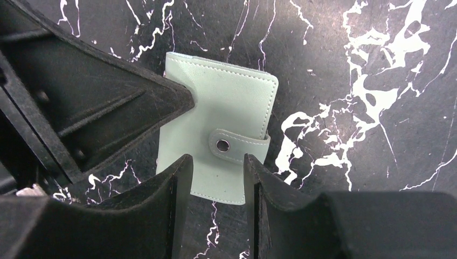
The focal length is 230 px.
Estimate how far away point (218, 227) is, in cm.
21.8
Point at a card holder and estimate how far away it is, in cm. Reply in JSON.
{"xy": [217, 132], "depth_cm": 17.2}
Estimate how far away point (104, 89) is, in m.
0.116
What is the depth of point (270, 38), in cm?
14.9
